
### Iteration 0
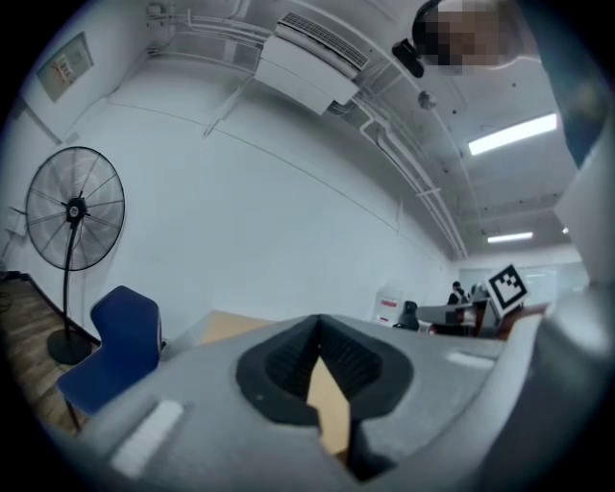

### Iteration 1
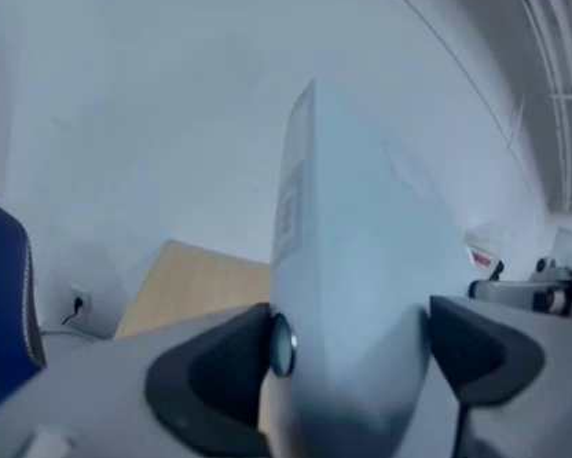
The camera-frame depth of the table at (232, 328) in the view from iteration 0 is 0.88 metres.
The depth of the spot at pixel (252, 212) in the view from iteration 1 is 0.81 metres.
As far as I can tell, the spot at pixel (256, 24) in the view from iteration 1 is 0.58 metres from the camera.
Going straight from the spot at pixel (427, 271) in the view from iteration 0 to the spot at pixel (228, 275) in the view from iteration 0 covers 3.97 metres.
